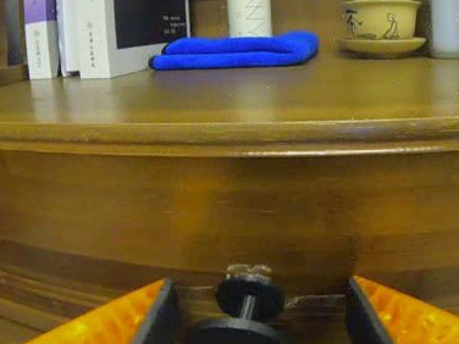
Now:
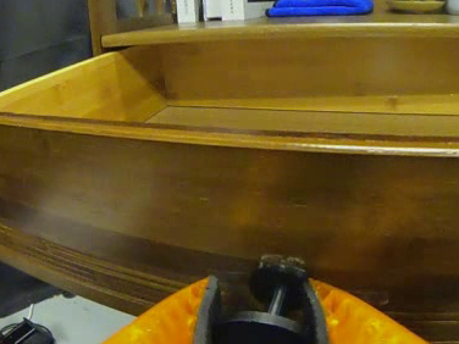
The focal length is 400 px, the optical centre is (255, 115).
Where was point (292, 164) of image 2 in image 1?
moved
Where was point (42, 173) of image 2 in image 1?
moved
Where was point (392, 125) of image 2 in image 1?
hidden
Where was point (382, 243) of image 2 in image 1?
moved
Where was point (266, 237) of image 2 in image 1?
moved
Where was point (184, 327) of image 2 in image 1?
on the gripper
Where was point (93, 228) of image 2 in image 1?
moved
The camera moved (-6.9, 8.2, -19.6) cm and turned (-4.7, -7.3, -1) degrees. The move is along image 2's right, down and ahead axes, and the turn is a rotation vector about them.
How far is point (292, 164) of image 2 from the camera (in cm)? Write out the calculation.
Same point in image 1: it moved, so can't triangulate
Depth by eye ≈ 12.9 cm
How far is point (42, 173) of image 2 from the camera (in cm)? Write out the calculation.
Same point in image 1: it moved, so can't triangulate
Depth by eye ≈ 16.9 cm
